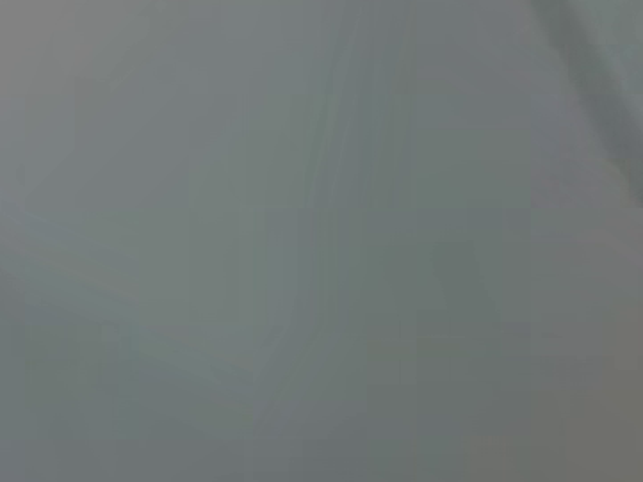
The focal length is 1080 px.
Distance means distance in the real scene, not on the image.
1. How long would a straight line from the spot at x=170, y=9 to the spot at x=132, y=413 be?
About 23.5 cm apart.
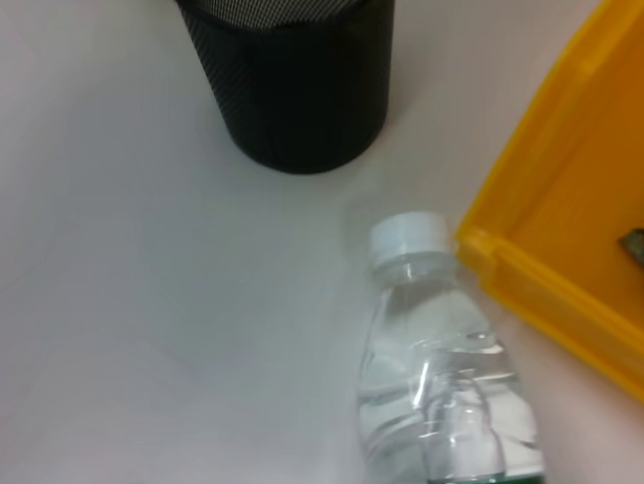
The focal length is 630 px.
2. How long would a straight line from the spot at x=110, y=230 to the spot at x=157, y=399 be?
About 7.9 cm apart.
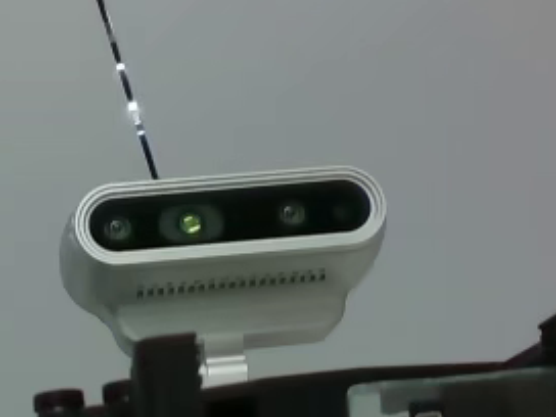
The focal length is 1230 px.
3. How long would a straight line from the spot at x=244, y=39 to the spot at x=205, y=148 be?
About 7.4 cm apart.
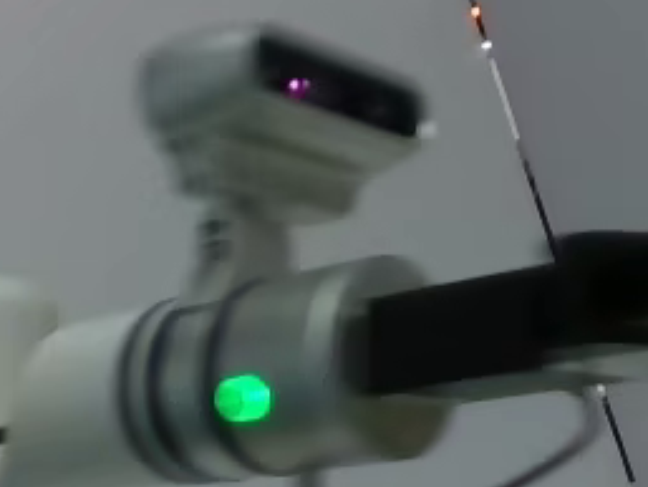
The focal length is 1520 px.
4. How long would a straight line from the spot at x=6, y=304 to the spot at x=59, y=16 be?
About 43.9 cm apart.
